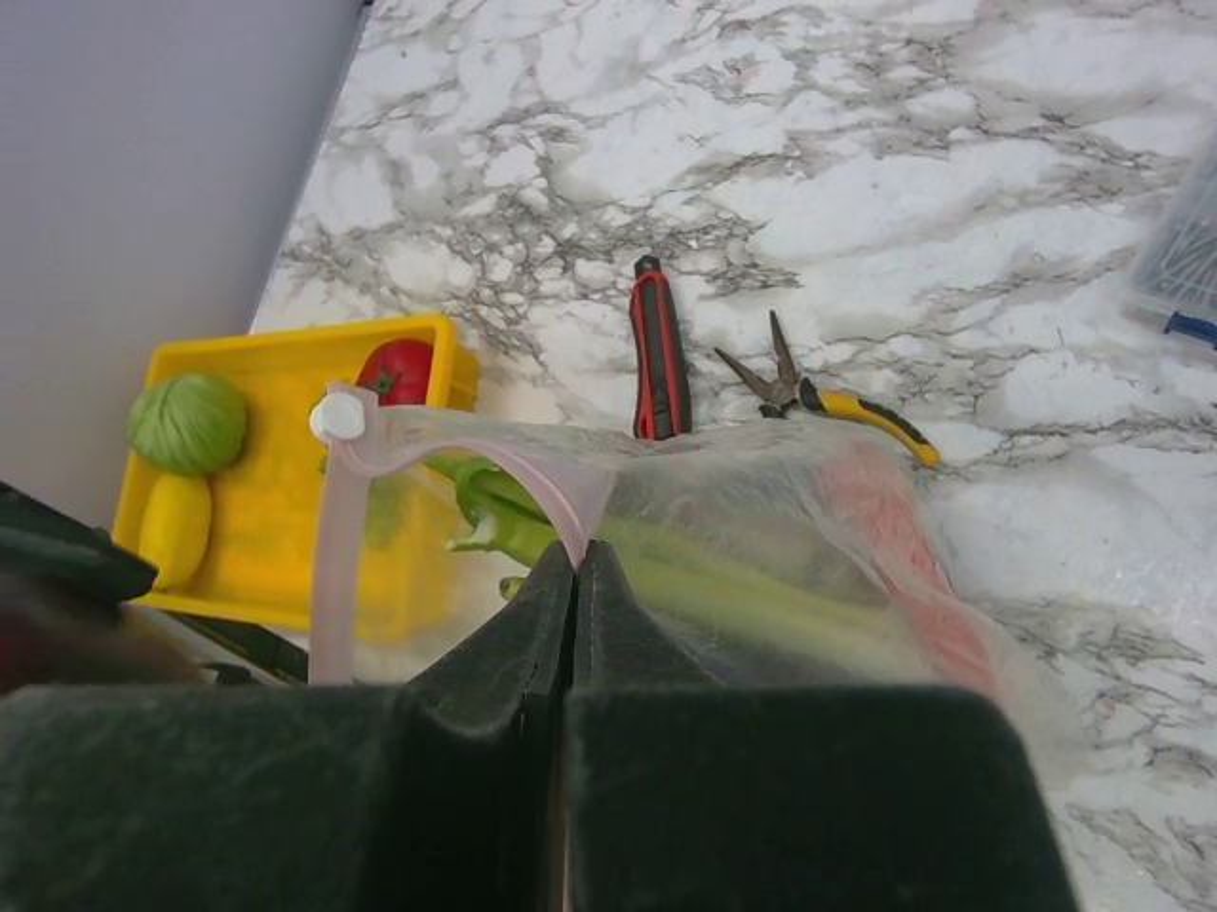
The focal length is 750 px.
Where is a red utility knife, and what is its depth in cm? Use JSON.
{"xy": [666, 409], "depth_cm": 51.3}
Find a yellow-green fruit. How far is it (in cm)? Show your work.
Position in the image: (175, 531)
Edge pixels: (166, 587), (182, 476)
Apparent size = √((182 - 166)² + (587 - 476)²) = 112 px
True size ≈ 10.3 cm
Depth = focal length · true size / apparent size = 750 · 10.3 / 112 = 69.0 cm
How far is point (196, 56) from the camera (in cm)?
71.0
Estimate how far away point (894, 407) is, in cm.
46.2
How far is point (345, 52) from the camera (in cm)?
83.9
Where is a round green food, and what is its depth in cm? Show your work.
Position in the image: (187, 422)
Edge pixels: (187, 375), (187, 474)
Apparent size = 474 - 375 = 99 px
True size ≈ 9.0 cm
Depth = focal length · true size / apparent size = 750 · 9.0 / 99 = 68.2 cm
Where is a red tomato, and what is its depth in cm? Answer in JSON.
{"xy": [394, 371], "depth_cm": 56.6}
